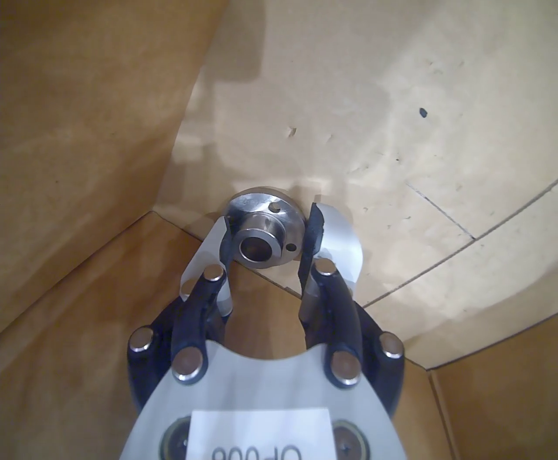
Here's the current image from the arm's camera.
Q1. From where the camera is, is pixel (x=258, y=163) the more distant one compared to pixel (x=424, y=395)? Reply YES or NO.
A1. NO

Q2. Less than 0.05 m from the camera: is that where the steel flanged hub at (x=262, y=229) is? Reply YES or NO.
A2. NO

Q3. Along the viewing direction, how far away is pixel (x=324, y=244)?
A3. That's 0.100 m.

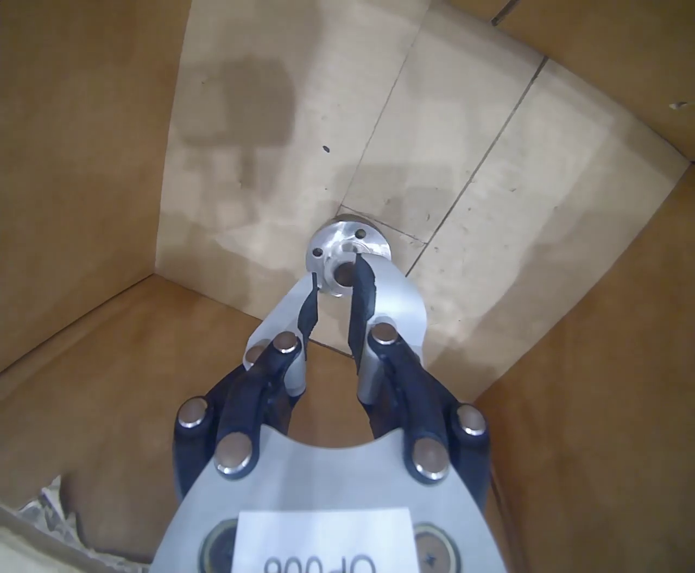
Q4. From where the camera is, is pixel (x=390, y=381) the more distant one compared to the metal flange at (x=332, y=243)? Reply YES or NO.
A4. NO

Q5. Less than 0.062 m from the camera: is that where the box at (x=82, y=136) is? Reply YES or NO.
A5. NO

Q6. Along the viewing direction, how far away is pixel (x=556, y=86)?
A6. That's 0.123 m.

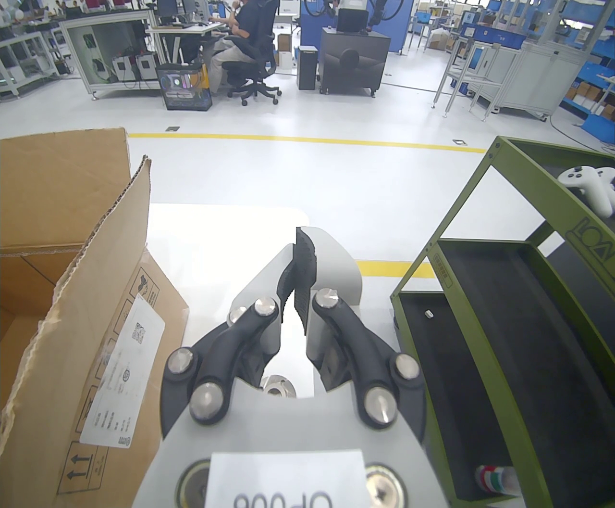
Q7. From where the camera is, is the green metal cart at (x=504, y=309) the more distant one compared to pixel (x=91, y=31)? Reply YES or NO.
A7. NO

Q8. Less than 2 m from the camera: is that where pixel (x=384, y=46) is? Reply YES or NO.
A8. NO

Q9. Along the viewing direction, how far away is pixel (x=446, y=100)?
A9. That's 3.149 m.

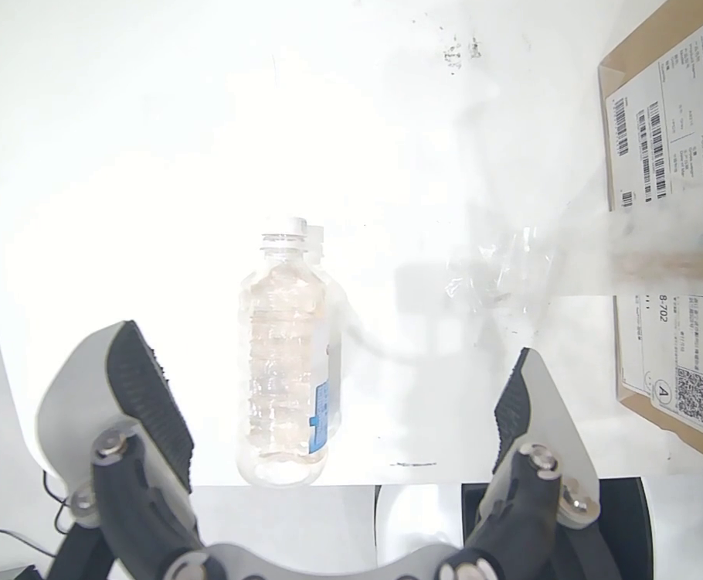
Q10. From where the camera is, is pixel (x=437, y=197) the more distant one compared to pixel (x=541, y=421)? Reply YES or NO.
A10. YES

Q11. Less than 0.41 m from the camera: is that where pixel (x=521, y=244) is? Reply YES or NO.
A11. YES

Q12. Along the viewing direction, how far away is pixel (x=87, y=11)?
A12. That's 0.279 m.

